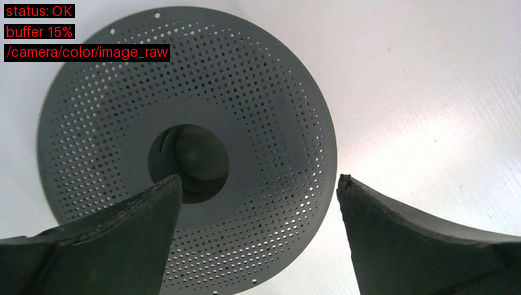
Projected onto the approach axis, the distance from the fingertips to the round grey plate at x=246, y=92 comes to 6 cm.
